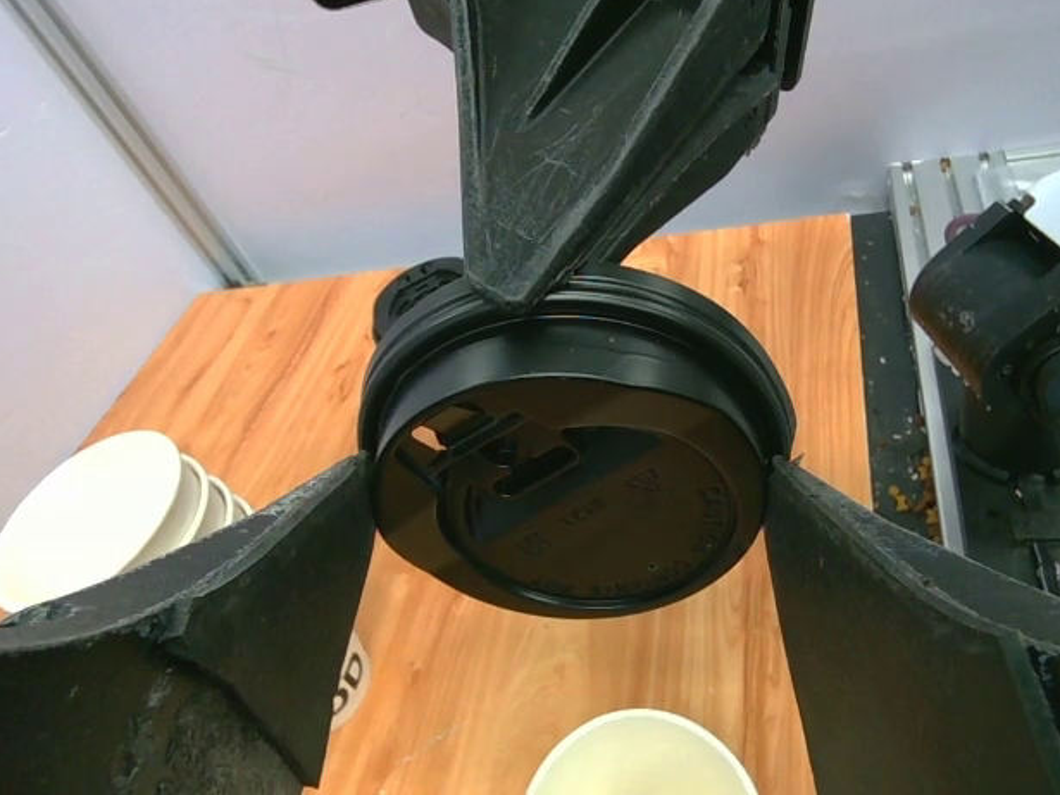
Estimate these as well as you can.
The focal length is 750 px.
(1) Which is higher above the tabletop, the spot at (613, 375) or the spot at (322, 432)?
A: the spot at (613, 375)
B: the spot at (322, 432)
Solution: A
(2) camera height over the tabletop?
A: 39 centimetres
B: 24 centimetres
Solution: A
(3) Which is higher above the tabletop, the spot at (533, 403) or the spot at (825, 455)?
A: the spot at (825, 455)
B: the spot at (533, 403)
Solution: B
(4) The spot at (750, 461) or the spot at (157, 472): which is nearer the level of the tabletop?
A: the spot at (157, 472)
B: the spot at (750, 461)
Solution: A
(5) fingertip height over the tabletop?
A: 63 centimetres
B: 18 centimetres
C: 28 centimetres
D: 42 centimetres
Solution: C
